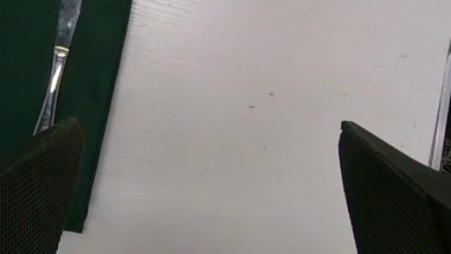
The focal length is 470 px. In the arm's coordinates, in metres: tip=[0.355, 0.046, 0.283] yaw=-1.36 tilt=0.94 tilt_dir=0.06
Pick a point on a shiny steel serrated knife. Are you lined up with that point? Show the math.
Shiny steel serrated knife: pixel (69, 13)
Going straight down, the gripper lands at: (163, 109)
Error right in the image ≈ -0.081 m
Error up in the image ≈ 0.081 m
Image right, in the arm's axes = (cos(yaw), sin(yaw)) = (cos(-1.36), sin(-1.36)) = (0.209, -0.978)
Image up, in the arm's axes = (-sin(yaw), cos(yaw)) = (0.978, 0.209)
Move = error right * image right + error up * image up = -0.081 * (0.209, -0.978) + 0.081 * (0.978, 0.209) = (0.062, 0.096) m
Target = tip + move = (0.355, 0.046) + (0.062, 0.096) = (0.417, 0.142) m
Distance to move = sqrt(0.062^2 + 0.096^2) = 0.114 m
Lined up (within 0.02 m)? 0.114 >= 0.02, so no
